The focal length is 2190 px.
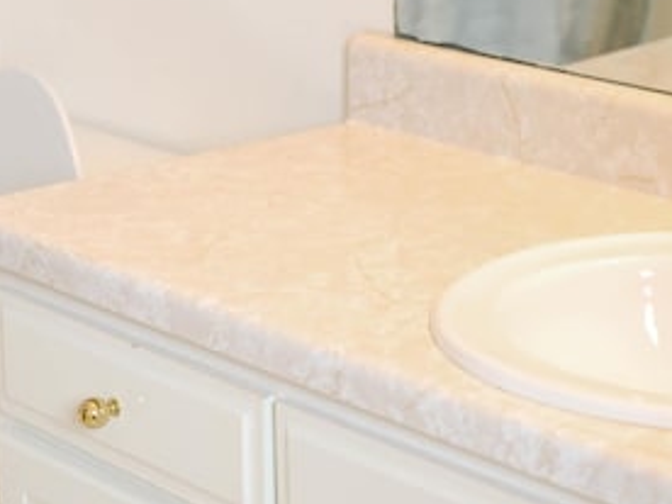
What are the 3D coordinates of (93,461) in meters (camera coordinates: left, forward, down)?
(0.21, 1.89, 0.18)

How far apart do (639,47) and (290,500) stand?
58cm

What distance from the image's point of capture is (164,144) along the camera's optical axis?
255 centimetres

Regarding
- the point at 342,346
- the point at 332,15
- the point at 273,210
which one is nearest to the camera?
the point at 342,346

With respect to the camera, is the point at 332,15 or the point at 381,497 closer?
the point at 381,497

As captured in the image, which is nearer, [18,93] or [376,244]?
[376,244]

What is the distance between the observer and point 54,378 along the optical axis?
1909 mm

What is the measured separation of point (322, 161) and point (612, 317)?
449 millimetres

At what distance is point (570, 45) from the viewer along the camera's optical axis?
6.79 ft

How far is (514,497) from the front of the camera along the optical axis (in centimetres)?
149

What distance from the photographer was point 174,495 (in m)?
1.81

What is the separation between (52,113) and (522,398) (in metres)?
1.15

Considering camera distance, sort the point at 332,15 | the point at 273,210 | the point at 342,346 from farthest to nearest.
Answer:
the point at 332,15
the point at 273,210
the point at 342,346

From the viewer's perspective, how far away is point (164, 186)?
2.03m

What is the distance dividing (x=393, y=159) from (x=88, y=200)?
312 millimetres

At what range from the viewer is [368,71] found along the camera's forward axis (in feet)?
7.34

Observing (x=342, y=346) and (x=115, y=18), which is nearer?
(x=342, y=346)

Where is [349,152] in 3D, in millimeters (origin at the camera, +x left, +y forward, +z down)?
(-13, 2147, -98)

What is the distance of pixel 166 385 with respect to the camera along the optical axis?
5.84ft

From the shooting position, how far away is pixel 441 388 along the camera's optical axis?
1511 millimetres

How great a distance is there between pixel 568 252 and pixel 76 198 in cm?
49

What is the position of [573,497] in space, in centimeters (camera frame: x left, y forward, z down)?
(-16, 145, 16)

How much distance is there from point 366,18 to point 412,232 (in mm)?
458
